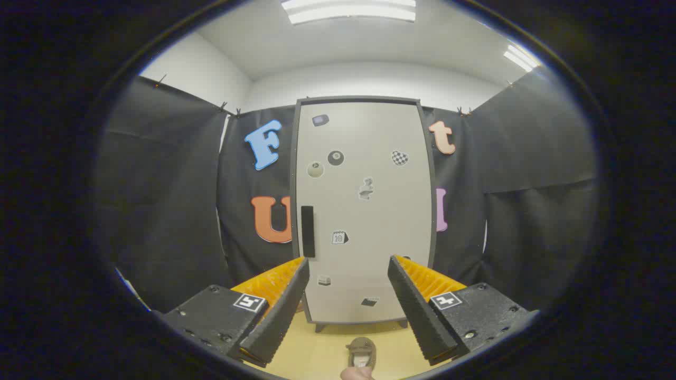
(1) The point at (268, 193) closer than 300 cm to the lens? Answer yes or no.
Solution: yes
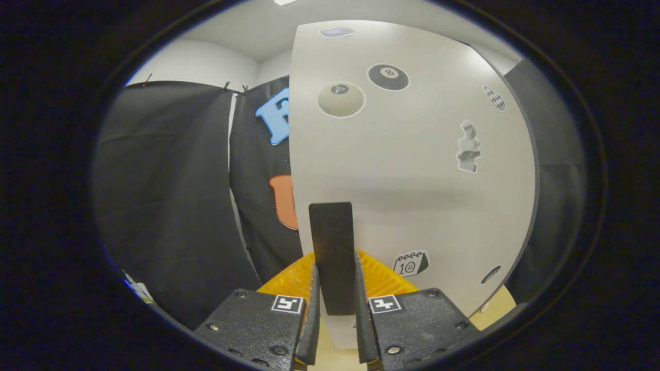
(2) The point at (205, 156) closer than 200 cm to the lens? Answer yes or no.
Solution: yes
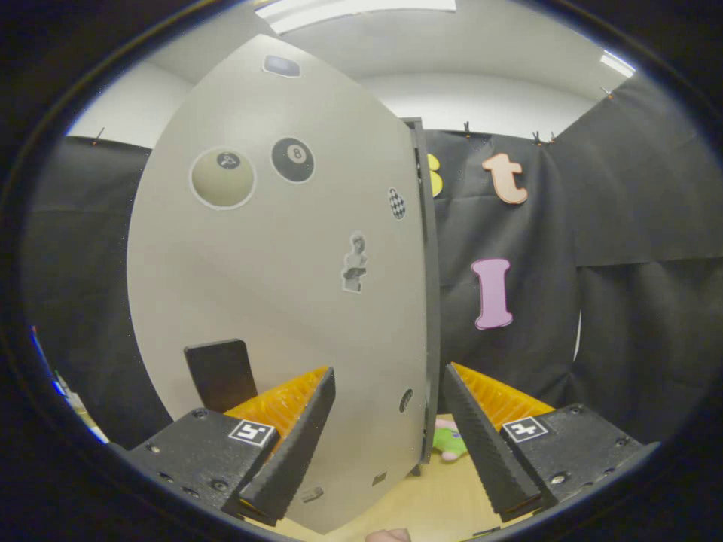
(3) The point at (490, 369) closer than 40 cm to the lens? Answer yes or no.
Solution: no
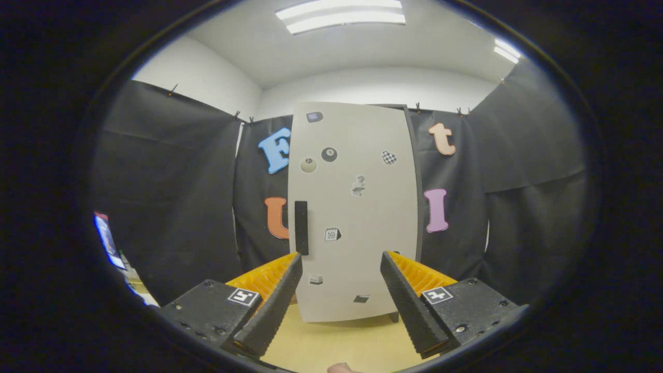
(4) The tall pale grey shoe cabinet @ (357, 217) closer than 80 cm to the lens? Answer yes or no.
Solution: yes
